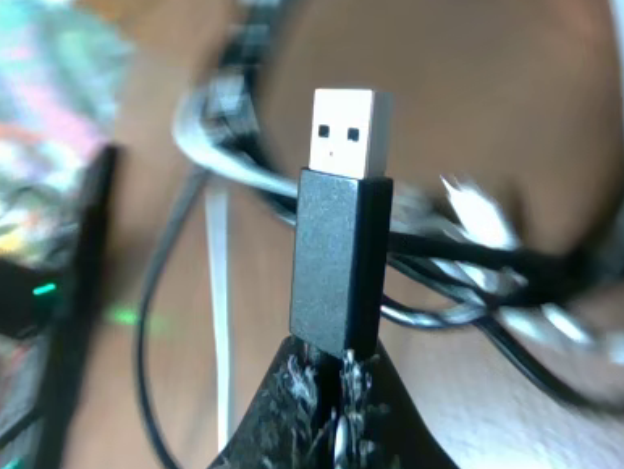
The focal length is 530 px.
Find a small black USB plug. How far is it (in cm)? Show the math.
Position in the image: (345, 196)
Edges: (333, 354), (352, 90)
Apparent size = √((352 − 333)² + (354 − 90)²) = 265 px
Physical size ≈ 4.2 cm
Depth = focal length × physical size / apparent size = 530 × 4.2 / 265 = 8.4 cm
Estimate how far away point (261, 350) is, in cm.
23.7
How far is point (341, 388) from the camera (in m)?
0.08
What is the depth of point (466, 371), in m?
0.16
